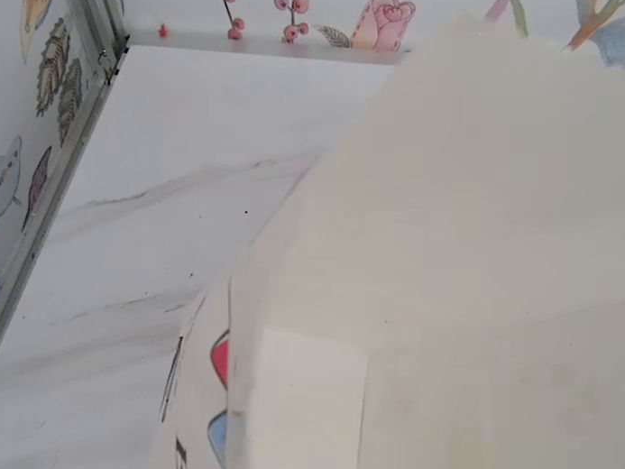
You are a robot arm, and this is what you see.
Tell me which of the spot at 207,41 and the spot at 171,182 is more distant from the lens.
The spot at 207,41.

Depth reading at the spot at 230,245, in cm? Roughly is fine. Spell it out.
Forty-seven centimetres.

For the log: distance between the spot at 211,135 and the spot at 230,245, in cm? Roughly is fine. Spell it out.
Eleven centimetres.

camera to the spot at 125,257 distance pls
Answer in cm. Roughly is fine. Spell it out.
Forty-six centimetres.

